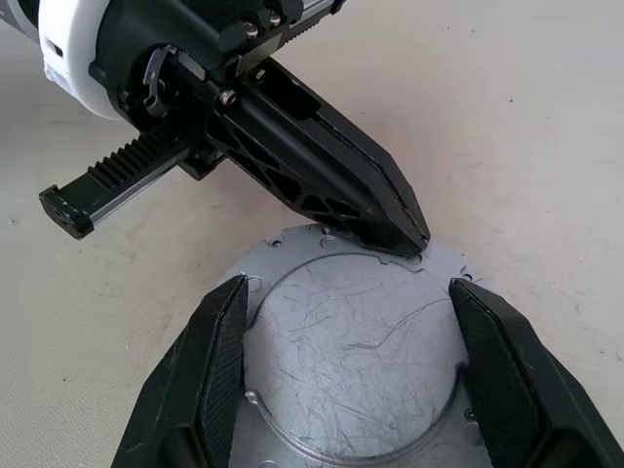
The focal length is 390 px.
(1) The spot at (356, 366) from the surface at (436, 382), distance? Report lengths in cm. Round it.
Solution: 2
(2) Who is nearer to the camera, the surface at (408, 403) or the surface at (332, 133)?
Solution: surface at (408, 403)
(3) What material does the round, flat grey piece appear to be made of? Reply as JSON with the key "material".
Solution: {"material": "metal"}
(4) which is deeper the surface at (35, 363) or the spot at (356, 366)
Solution: surface at (35, 363)
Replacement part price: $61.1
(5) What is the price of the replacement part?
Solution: $61.1
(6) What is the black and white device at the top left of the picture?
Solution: A robot gripper
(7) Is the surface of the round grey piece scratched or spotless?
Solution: It is scratched.
